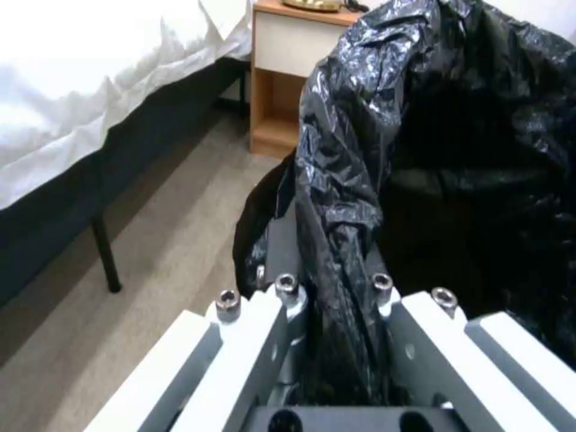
From the camera, how far is the crinkled black liner bag at 342,198?
10.8 centimetres
What is the direct line distance between the point at 392,93 and the crinkled black liner bag at 342,198?
4.1 centimetres
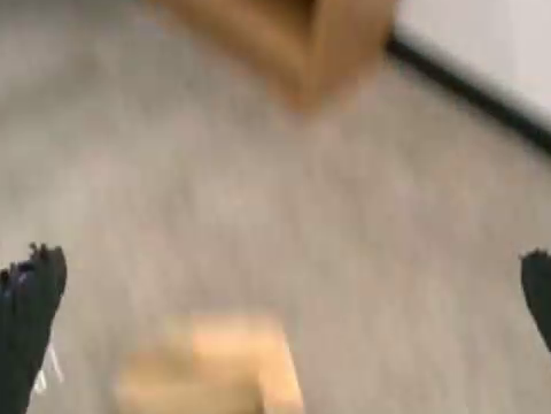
From the camera, how far is the paper bag at 214,384?
53.7 centimetres
What is the direct line distance between the paper bag at 214,384 and the point at 449,276?
40.9 centimetres
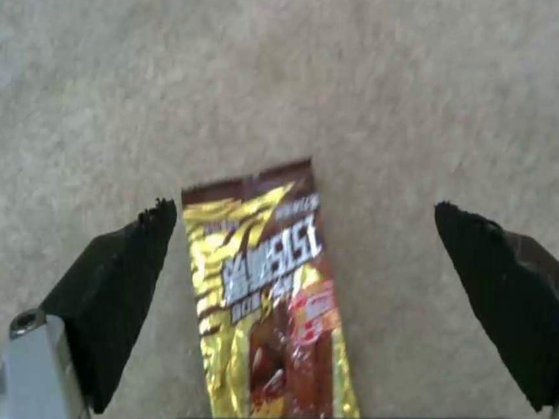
From the camera, how far is the wrapper at 270,290?
16.8 centimetres
What is the direct line distance between the wrapper at 270,290 and the point at 490,43?
21.1 centimetres
